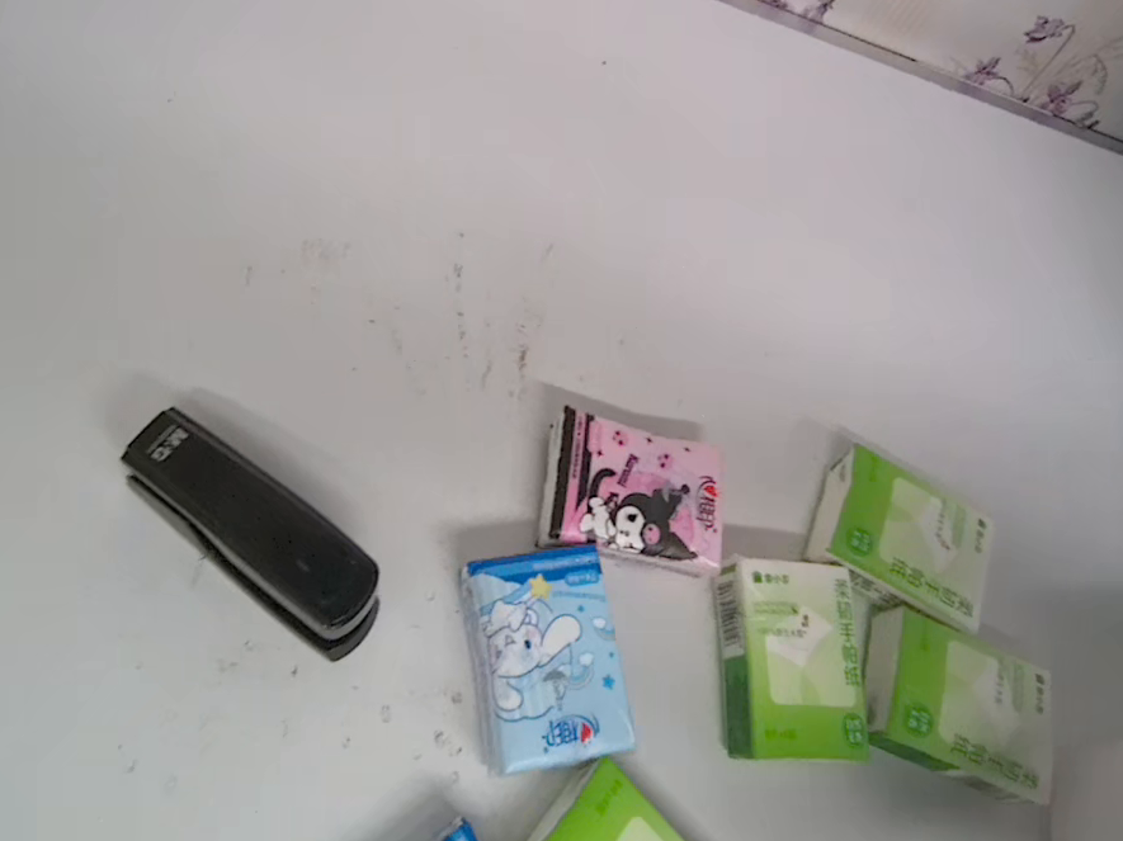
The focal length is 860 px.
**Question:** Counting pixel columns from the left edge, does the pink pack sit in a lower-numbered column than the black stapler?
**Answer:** no

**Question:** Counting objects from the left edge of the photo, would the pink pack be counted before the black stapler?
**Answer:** no

